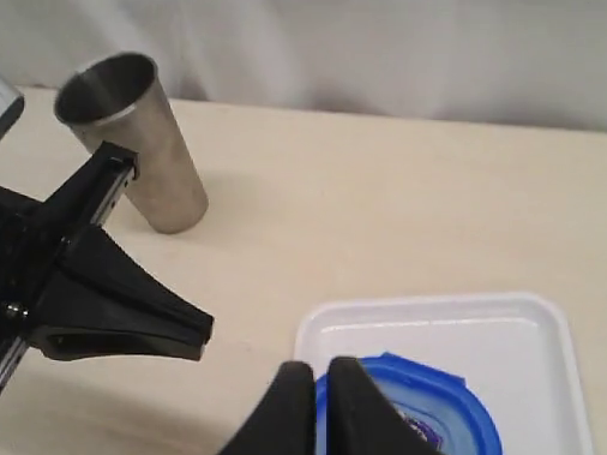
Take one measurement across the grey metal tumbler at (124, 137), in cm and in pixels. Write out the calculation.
True size ≈ 16.2 cm
Edges: (95, 62), (161, 232)
Size in pixels = √((161 - 95)² + (232 - 62)²) = 182 px
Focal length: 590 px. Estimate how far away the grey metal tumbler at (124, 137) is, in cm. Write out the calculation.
Depth = focal length × true size / size in pixels = 590 × 16.2 / 182 = 52.5 cm
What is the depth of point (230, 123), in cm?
66.8
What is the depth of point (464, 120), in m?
0.59
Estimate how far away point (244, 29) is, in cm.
60.3
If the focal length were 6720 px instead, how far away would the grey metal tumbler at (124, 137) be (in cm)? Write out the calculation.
Depth = focal length × true size / size in pixels = 6720 × 16.2 / 182 = 598.2 cm
